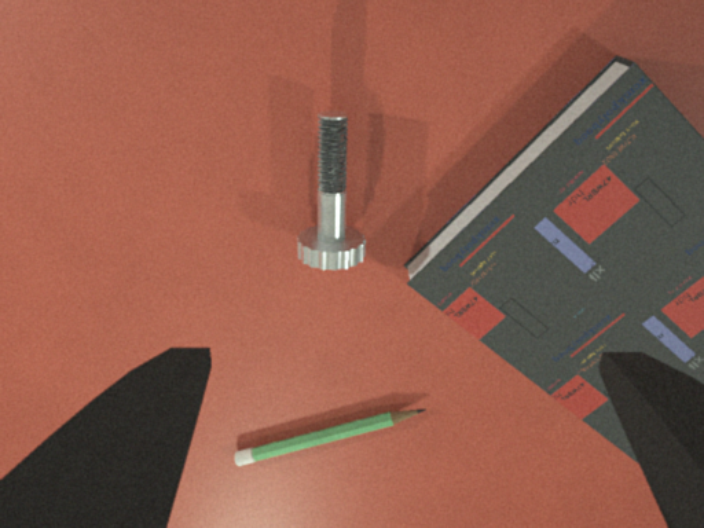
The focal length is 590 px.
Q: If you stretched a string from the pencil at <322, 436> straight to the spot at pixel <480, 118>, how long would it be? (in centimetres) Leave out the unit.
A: 23.7
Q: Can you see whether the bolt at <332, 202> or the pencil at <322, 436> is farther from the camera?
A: pencil
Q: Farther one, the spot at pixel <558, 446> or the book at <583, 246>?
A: spot at pixel <558, 446>
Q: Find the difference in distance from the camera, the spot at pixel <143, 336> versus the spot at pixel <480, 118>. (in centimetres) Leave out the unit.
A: 6.4
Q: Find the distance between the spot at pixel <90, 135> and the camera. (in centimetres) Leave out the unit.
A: 32.5
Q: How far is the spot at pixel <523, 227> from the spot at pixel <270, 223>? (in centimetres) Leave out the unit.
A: 14.4
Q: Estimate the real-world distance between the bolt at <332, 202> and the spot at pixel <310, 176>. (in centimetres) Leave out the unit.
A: 3.0
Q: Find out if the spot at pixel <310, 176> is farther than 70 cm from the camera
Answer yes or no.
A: No.
